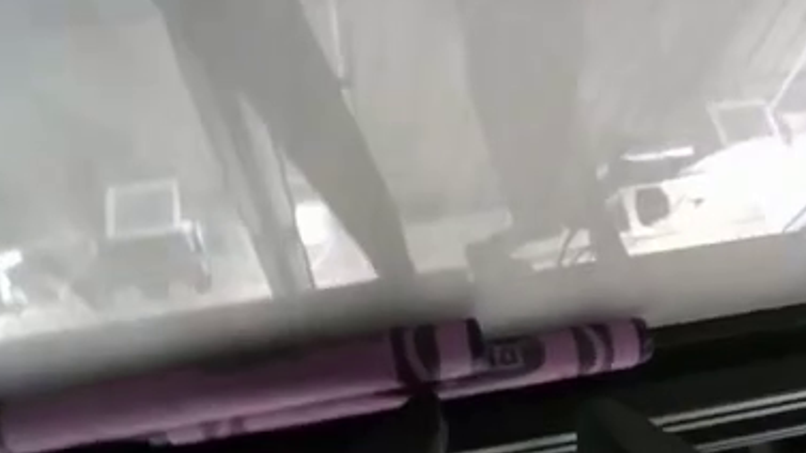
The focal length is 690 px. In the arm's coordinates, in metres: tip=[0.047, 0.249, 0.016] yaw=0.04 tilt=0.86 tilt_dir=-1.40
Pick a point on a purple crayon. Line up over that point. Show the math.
Purple crayon: at (270, 383)
Spot straight below the gripper: (500, 376)
Offset right in the picture: about -0.035 m
Offset up in the picture: about 0.009 m
Picture right, in the arm's axes = (cos(yaw), sin(yaw)) = (cos(0.04), sin(0.04)) = (0.999, 0.040)
Picture up, in the arm's axes = (-sin(yaw), cos(yaw)) = (-0.040, 0.999)
Move = offset right * picture right + offset up * picture up = -0.035 * (0.999, 0.040) + 0.009 * (-0.040, 0.999) = (-0.035, 0.008) m
Target = tip + move = (0.047, 0.249) + (-0.035, 0.008) = (0.012, 0.257) m
Length of the move = sqrt((-0.035)^2 + 0.008^2) = 0.036 m
Lined up before the move (within 0.02 m)? 0.036 >= 0.02, so no
